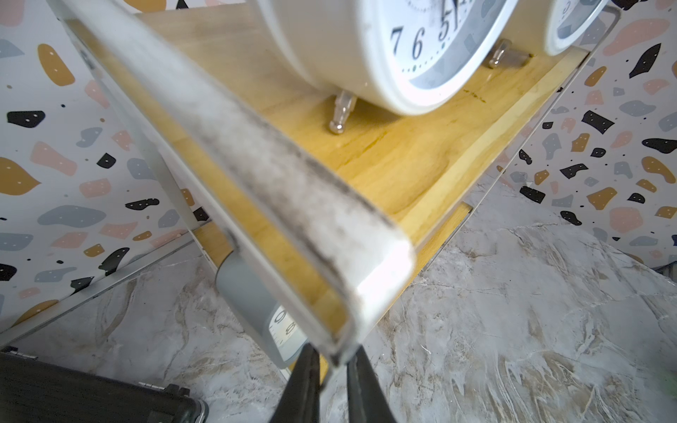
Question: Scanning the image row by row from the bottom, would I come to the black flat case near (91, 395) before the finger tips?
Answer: Yes.

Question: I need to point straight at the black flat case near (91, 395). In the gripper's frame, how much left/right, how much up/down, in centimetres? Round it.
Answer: It's 25 centimetres left and 17 centimetres down.

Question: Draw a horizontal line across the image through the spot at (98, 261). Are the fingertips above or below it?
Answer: The fingertips appear below the spot at (98, 261) in the image.

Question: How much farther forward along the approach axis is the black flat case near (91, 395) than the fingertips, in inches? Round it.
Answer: Close to 3 inches.

